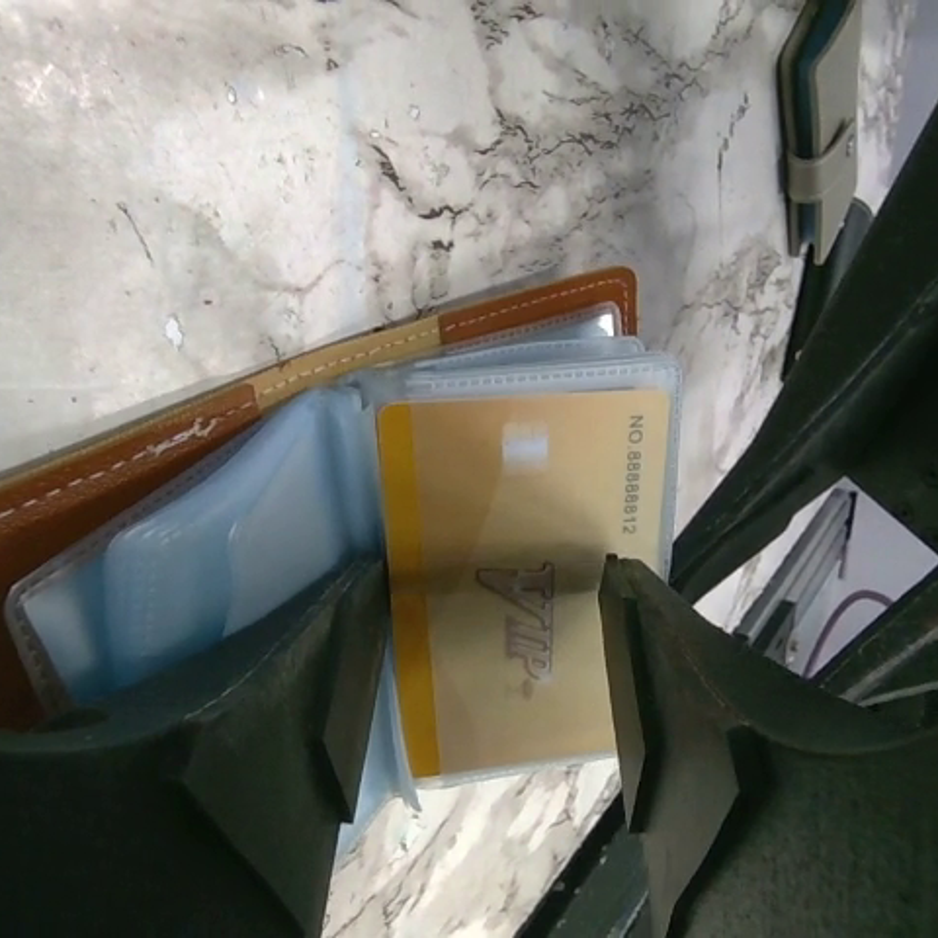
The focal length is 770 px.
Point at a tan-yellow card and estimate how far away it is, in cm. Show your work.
Pixel: (511, 493)
Edges: (522, 398), (544, 761)
Size in pixels = √((544 - 522)² + (761 - 398)²) = 364 px
Real size ≈ 7.4 cm
Distance = focal length × real size / size in pixels = 770 × 7.4 / 364 = 15.7 cm
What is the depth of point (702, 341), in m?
0.30
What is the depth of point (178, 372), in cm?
11.2
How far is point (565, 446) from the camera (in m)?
0.14
